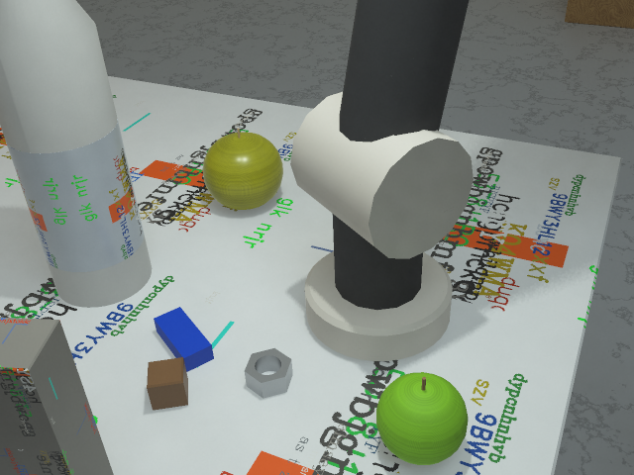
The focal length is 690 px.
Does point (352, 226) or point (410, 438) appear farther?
point (352, 226)

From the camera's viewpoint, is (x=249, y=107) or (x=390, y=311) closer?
(x=390, y=311)

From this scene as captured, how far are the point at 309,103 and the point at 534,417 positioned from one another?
1989 millimetres

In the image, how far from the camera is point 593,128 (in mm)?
2144

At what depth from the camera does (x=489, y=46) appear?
2.754m

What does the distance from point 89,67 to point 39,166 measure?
87mm

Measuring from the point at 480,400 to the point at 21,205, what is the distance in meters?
0.536

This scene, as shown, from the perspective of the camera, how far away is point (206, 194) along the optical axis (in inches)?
30.02

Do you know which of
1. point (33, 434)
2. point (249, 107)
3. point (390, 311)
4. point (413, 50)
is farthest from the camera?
point (249, 107)

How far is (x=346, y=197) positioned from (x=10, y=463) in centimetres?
25.7

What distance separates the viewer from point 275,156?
2.315 feet

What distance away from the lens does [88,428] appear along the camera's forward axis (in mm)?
378

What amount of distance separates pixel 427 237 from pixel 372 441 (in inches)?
5.87

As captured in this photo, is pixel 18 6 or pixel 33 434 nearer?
pixel 33 434

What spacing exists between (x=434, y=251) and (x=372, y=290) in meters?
0.147

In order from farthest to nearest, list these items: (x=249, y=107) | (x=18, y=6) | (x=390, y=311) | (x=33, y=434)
(x=249, y=107) → (x=390, y=311) → (x=18, y=6) → (x=33, y=434)

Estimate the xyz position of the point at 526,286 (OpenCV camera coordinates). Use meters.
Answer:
(0.186, 0.043, 0.612)

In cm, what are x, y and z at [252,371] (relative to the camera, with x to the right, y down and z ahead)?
(-4.9, 10.1, 51.9)

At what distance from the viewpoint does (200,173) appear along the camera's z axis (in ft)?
2.628

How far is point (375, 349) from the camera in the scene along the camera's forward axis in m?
0.533

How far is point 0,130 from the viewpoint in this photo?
920 millimetres

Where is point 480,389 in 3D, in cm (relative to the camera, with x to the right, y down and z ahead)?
(12.3, 11.4, 51.7)

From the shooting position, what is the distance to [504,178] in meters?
0.763
